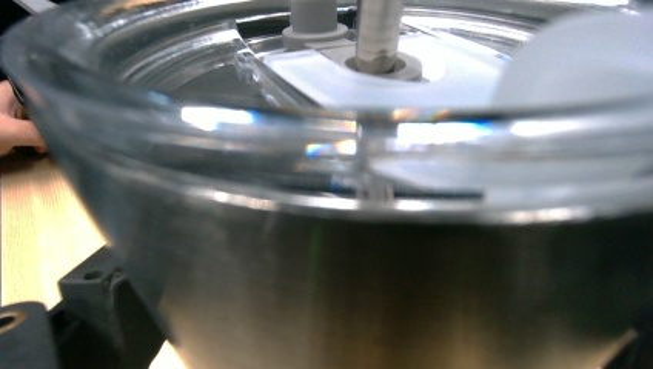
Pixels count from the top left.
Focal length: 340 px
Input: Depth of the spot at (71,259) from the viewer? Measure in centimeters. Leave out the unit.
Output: 25
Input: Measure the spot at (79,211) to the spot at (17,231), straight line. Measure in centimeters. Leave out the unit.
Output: 4
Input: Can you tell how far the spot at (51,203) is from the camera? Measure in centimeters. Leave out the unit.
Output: 30
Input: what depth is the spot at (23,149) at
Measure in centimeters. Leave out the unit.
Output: 37
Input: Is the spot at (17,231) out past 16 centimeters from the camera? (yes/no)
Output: Yes
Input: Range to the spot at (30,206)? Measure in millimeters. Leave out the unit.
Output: 299
